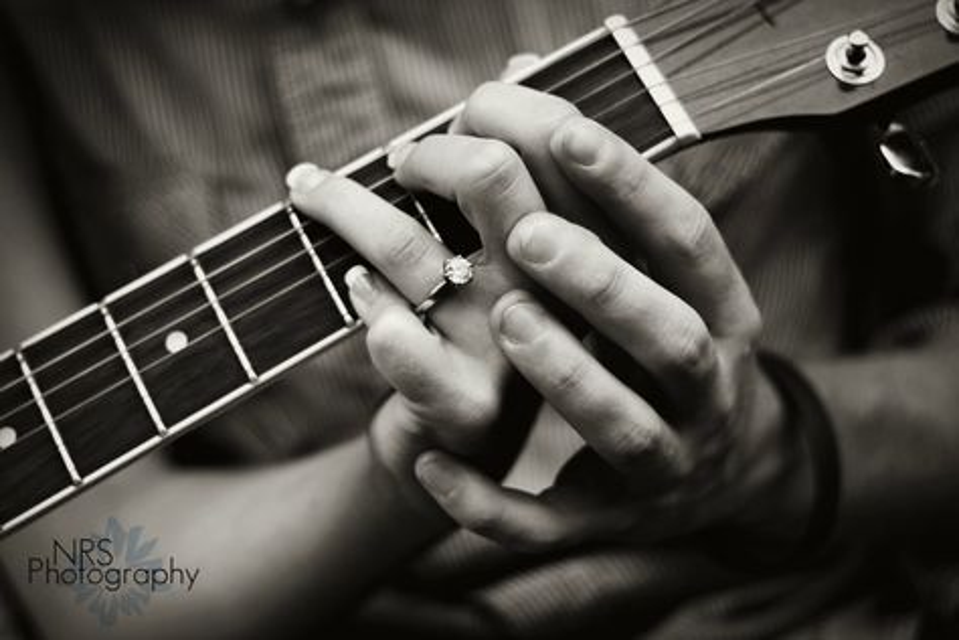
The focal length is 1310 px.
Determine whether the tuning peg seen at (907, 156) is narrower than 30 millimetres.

Yes

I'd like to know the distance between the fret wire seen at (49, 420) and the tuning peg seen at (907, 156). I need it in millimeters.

311 millimetres

